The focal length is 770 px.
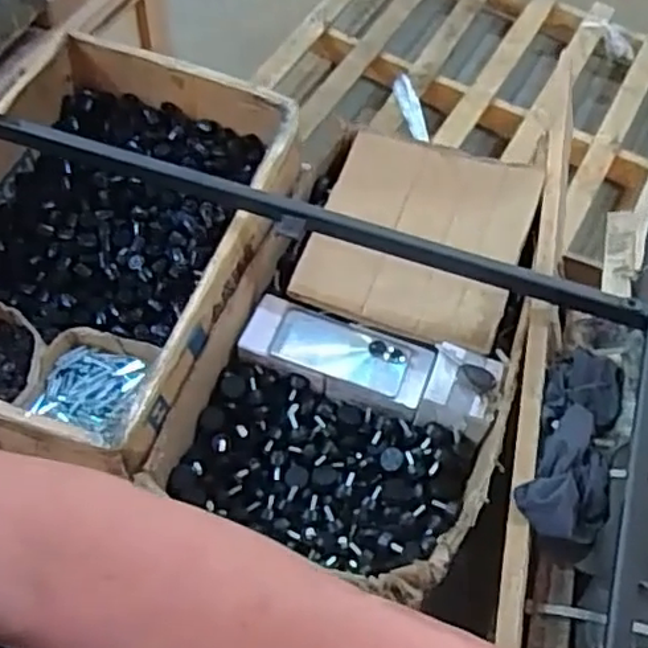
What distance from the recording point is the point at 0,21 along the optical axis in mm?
1138

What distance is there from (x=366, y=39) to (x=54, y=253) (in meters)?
1.475

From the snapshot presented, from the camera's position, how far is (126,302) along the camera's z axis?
96.7 cm

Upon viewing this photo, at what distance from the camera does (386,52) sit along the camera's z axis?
218.2 centimetres

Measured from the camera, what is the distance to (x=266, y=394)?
907 mm

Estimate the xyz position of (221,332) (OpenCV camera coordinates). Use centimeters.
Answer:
(-11.6, 1.0, 87.2)

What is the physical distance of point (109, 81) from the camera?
107.1cm

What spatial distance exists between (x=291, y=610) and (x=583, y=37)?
2.254 m

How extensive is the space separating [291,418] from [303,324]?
0.125m

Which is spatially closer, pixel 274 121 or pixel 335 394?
pixel 335 394

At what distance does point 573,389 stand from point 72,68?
0.785 meters

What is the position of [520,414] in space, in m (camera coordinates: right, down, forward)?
(0.201, 0.093, 0.778)

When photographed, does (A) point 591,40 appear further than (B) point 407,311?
Yes

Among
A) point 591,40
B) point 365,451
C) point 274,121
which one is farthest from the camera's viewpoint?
point 591,40

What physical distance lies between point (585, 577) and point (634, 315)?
27.4 centimetres

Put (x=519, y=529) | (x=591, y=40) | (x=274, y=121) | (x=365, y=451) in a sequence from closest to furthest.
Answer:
1. (x=519, y=529)
2. (x=365, y=451)
3. (x=274, y=121)
4. (x=591, y=40)

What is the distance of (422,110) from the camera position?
216.0 cm

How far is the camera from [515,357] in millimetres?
862

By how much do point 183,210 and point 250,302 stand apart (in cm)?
17.5

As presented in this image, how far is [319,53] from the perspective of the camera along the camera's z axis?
7.284 ft

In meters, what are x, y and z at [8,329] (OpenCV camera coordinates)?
(-0.378, 0.008, 0.930)

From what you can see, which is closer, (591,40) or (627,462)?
(627,462)

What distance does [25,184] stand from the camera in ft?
3.376
